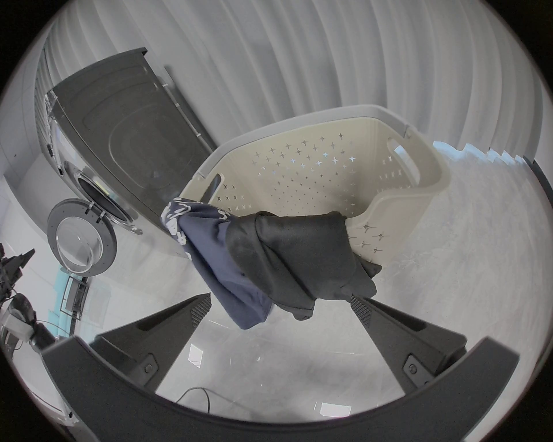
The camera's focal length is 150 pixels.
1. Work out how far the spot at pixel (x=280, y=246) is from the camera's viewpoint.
roughly 6.2 inches
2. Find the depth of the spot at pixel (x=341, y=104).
roughly 17.6 inches
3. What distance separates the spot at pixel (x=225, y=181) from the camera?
roughly 13.7 inches
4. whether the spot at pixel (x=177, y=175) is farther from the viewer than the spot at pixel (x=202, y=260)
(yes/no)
yes
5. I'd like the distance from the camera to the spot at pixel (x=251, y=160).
roughly 14.3 inches
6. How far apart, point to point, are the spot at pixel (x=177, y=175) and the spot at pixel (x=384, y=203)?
roughly 22.5 inches
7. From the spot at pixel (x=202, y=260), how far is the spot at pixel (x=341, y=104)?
roughly 25.7 inches
